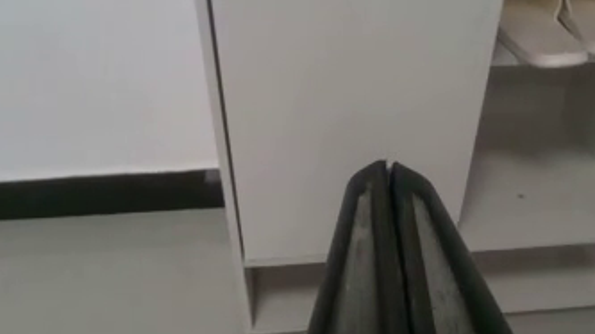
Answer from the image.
[request] Is the point at (45, 0) at a shallower depth than the point at (90, 252)? Return a boolean.
[reply] true
[request] Tell me if the point at (590, 181) is beyond 31 centimeters from the camera. Return a boolean.
[reply] true
[request] depth from camera for the point at (152, 2)
Answer in centimeters.
[reply] 75.7
[request] what is distance of the point at (201, 129) to the camera
Answer in centimeters.
[reply] 86.8
[request] What is the distance between the camera and the point at (120, 270) in centimeters?
[reply] 84.4
[request] Not the pixel distance, the real one: how far is the point at (124, 309) from the point at (90, 252) in centimeters?
[reply] 12.0
[request] Depth reading at the point at (124, 309) in centimeters?
[reply] 79.7
